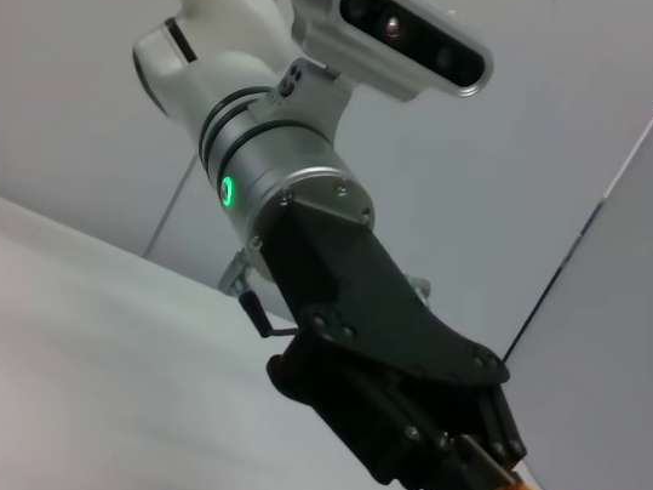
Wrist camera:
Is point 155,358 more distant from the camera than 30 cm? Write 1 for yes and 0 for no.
1
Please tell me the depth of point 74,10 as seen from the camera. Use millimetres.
725 mm
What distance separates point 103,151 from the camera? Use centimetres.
77.1 cm
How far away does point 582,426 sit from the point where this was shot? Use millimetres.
765 mm
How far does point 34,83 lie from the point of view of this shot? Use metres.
0.742 m
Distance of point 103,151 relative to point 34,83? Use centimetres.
9.1 cm
